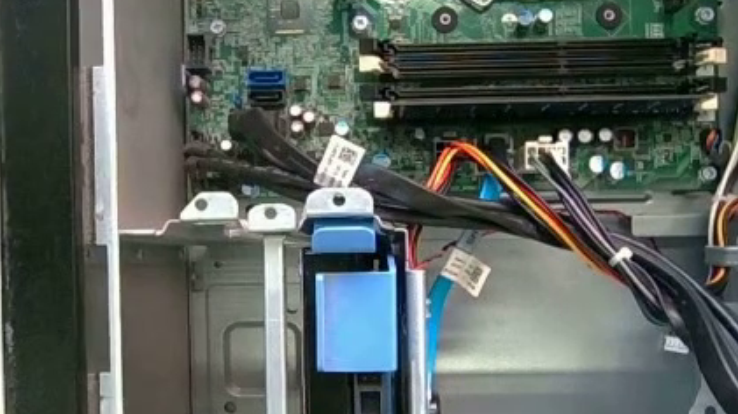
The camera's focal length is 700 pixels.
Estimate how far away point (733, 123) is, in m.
0.319
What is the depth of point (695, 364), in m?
0.336
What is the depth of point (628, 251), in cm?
26.4
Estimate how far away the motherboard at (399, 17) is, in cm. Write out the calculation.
Real size ≈ 24.4 cm
Edges: (186, 17), (717, 17)
Size in the image = 717 − 186 = 531 px
Distance from the camera = focal length × real size / size in the image = 700 × 24.4 / 531 = 32.2 cm
